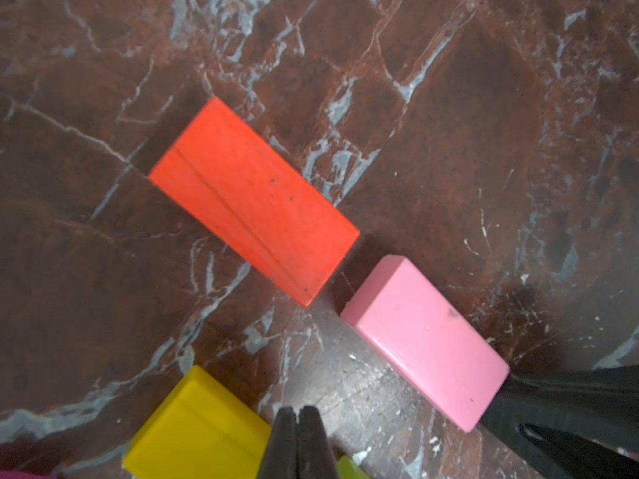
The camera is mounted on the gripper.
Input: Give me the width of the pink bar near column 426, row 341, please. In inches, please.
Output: ~1.1 in.
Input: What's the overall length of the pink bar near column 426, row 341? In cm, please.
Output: ~6.3 cm.
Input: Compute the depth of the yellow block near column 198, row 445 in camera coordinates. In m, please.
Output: ~0.094 m.
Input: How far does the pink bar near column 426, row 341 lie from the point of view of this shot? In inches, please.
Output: ~4.3 in.
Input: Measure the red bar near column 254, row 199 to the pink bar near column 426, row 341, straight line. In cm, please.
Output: ~7.4 cm.
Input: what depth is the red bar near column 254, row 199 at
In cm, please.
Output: ~9.5 cm.
